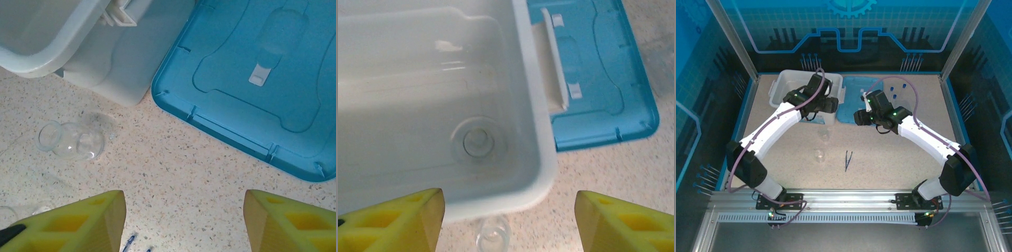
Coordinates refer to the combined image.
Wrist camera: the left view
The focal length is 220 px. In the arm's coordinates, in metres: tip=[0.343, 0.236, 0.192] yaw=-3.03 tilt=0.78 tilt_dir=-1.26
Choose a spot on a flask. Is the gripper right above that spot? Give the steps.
Flask: pixel (70, 140)
Going straight down, the gripper lands at: (213, 192)
Gap right in the image ≈ -0.160 m
Gap up in the image ≈ 0.058 m
Image right, in the arm's axes = (cos(yaw), sin(yaw)) = (cos(-3.03), sin(-3.03)) = (-0.994, -0.111)
Image up, in the arm's axes = (-sin(yaw), cos(yaw)) = (0.111, -0.994)
Move = gap right · image right + gap up · image up = -0.160 · (-0.994, -0.111) + 0.058 · (0.111, -0.994) = (0.165, -0.040) m
Goal = tip + move = (0.343, 0.236) + (0.165, -0.040) = (0.508, 0.196) m
Length of the move = √(0.165² + (-0.040)²) = 0.170 m
Lined up (within 0.02 m)? 0.170 ≥ 0.02, so no
